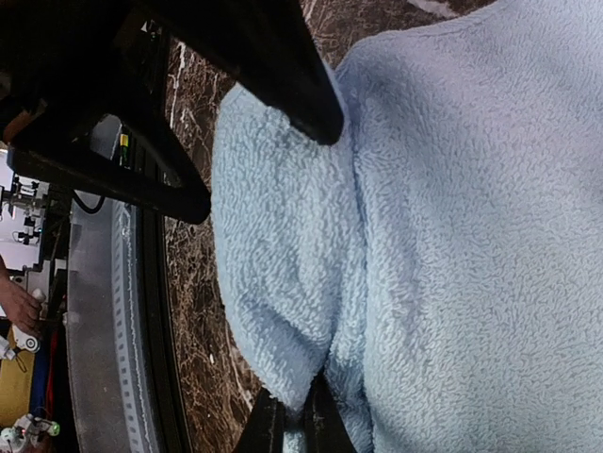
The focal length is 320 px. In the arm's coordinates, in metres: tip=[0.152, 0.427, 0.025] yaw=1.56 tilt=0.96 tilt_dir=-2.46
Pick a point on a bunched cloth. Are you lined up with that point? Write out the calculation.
Bunched cloth: pixel (452, 235)
Spot straight below the gripper: (318, 384)
Gap right in the picture ≈ 0.049 m
Gap up in the picture ≈ 0.045 m
Picture right, in the arm's axes = (cos(yaw), sin(yaw)) = (cos(1.56), sin(1.56)) = (0.011, 1.000)
Picture up, in the arm's axes = (-sin(yaw), cos(yaw)) = (-1.000, 0.011)
Move = gap right × picture right + gap up × picture up = 0.049 × (0.011, 1.000) + 0.045 × (-1.000, 0.011) = (-0.044, 0.049) m
Target = tip + move = (0.152, 0.427) + (-0.044, 0.049) = (0.108, 0.476) m
Distance to move = √((-0.044)² + 0.049²) = 0.066 m
Lined up (within 0.02 m)? 0.066 ≥ 0.02, so no
